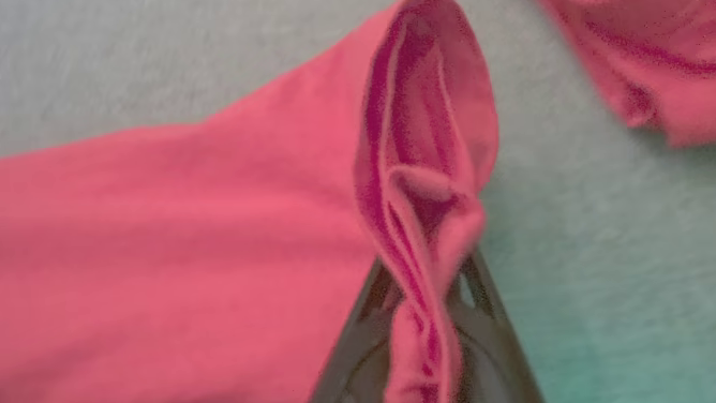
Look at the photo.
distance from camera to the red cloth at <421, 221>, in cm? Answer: 9 centimeters.
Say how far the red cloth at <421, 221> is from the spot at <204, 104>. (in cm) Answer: 10 centimeters.
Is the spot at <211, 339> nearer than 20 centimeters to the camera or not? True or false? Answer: True.
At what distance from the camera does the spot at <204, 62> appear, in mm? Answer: 176 millimeters.
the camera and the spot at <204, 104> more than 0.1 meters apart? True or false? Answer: True.
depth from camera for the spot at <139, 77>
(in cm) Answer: 18 centimeters.
